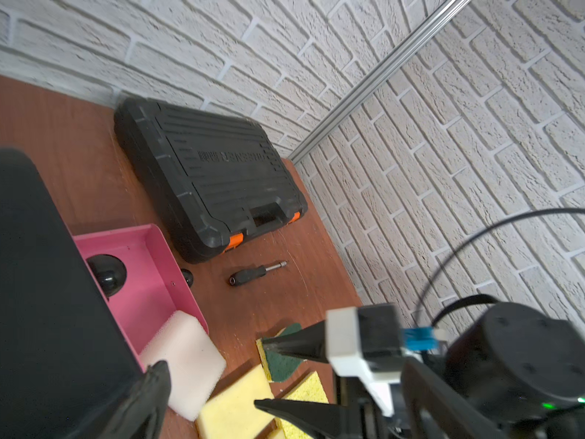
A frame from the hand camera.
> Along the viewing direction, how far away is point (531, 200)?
~57.9 centimeters
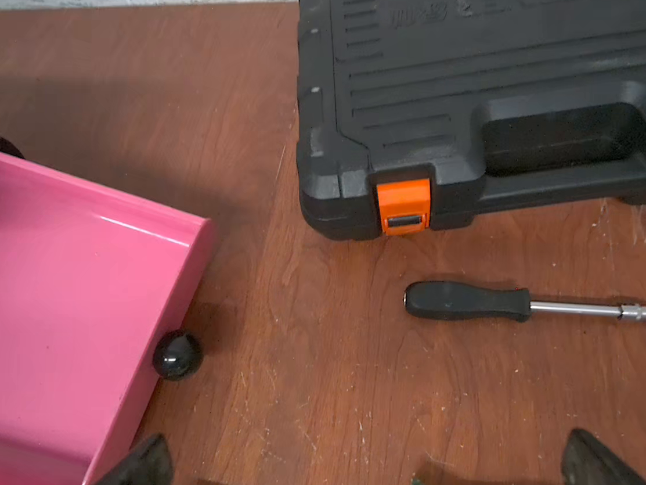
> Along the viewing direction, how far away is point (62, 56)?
~53.2 centimeters
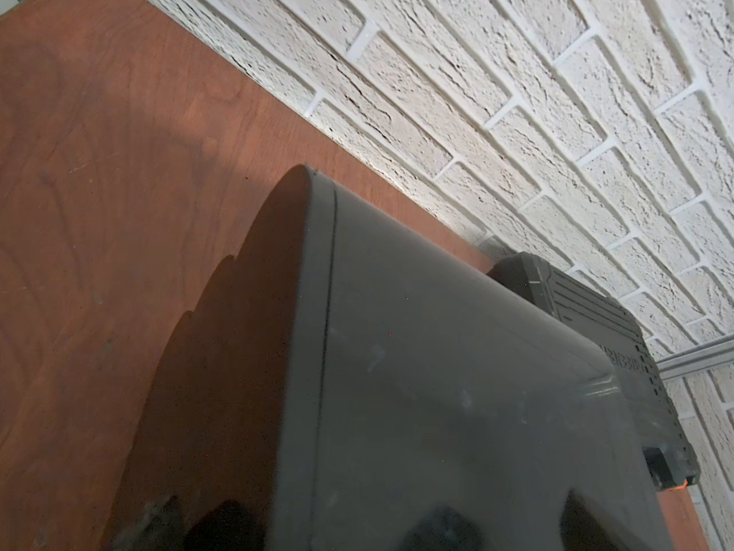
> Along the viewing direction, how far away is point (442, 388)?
~12.0 centimeters
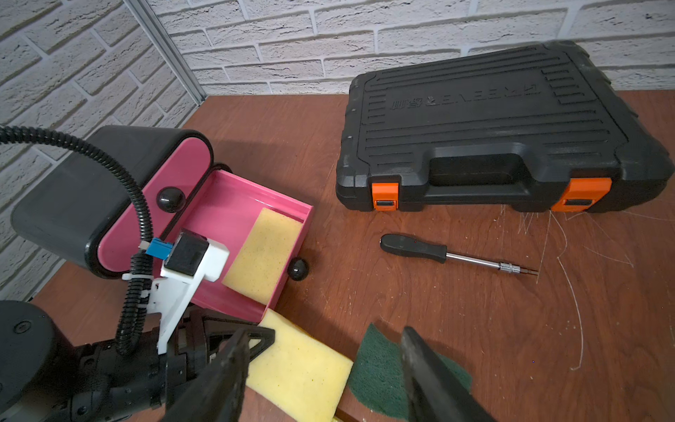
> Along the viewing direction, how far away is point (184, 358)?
~20.2 centimeters
